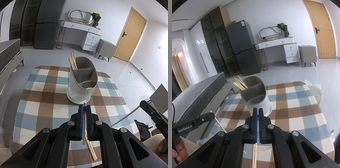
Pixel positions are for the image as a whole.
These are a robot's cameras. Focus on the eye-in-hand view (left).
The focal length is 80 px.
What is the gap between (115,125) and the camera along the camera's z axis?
312mm

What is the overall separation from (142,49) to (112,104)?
10.099ft

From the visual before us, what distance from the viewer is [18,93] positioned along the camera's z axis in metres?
0.62

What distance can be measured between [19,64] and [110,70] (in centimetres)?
171.3

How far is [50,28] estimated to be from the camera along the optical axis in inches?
49.10

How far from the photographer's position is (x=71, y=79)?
0.28 m

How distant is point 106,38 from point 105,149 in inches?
103.18

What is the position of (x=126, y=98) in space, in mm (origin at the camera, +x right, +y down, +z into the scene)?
(633, 209, 1051)

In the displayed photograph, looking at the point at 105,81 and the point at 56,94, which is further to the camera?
the point at 105,81

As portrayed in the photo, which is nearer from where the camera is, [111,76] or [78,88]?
[78,88]

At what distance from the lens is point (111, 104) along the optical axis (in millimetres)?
407

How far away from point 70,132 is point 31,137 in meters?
0.24

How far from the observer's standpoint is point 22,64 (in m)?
0.96

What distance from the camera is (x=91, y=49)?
6.124 ft

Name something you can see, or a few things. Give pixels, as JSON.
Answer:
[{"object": "thin pale stick", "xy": [124, 117]}, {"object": "single pale wooden chopstick", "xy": [84, 124]}]

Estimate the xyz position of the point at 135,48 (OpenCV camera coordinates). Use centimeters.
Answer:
(205.9, -146.3, 245.5)

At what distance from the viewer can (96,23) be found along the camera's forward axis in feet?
5.43

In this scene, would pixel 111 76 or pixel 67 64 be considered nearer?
pixel 67 64
